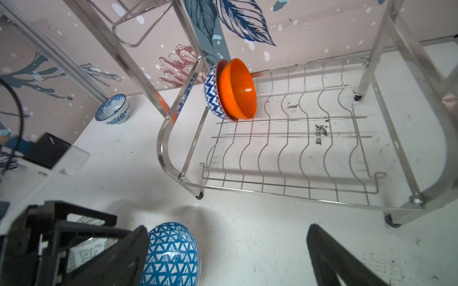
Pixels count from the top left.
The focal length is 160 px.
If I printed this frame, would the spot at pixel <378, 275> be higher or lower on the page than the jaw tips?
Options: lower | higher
lower
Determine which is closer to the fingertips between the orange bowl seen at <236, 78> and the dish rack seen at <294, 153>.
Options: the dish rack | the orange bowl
the dish rack
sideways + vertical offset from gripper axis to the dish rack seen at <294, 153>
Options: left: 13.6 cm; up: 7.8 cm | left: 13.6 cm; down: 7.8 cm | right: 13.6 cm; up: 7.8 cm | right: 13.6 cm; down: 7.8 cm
right: 13.6 cm; down: 7.8 cm
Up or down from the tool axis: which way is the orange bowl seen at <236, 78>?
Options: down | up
up
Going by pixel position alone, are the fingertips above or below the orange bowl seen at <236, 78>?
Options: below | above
below
